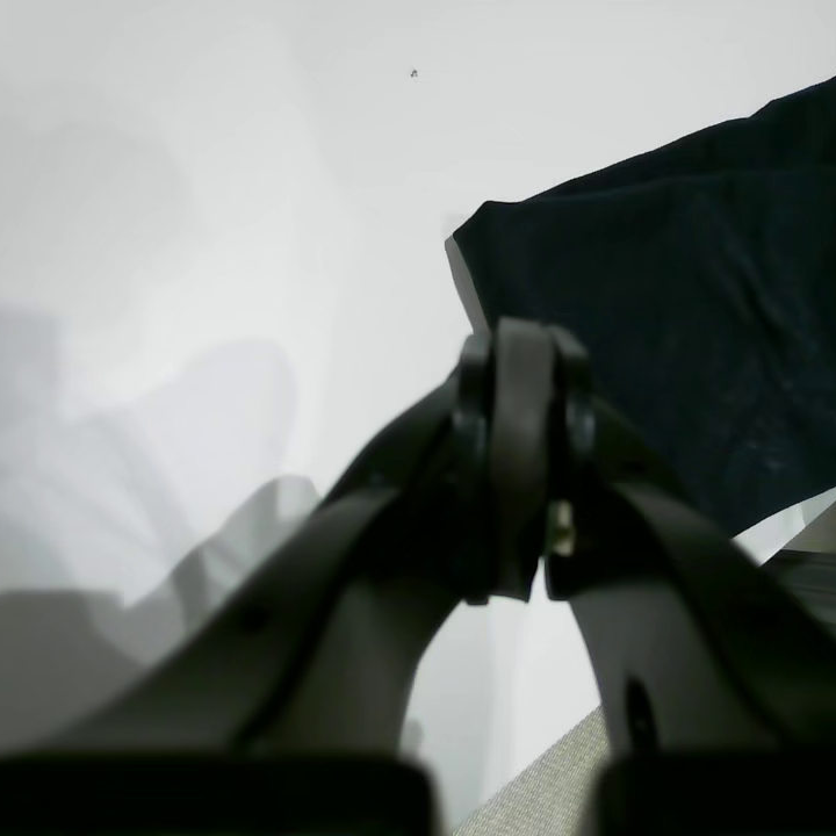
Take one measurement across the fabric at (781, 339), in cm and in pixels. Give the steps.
Actual size ≈ 23.2 cm
Opposite edges: (704, 128), (835, 483)
Size in pixels = √((835 − 704)² + (483 − 128)²) = 378 px
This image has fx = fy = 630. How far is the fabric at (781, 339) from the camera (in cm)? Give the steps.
Depth = focal length × actual size ÷ size in pixels = 630 × 23.2 ÷ 378 = 38.7 cm
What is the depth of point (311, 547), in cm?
7.5
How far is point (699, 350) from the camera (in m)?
0.359
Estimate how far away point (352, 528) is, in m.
0.078
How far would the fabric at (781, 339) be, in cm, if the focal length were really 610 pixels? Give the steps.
Depth = focal length × actual size ÷ size in pixels = 610 × 23.2 ÷ 378 = 37.4 cm
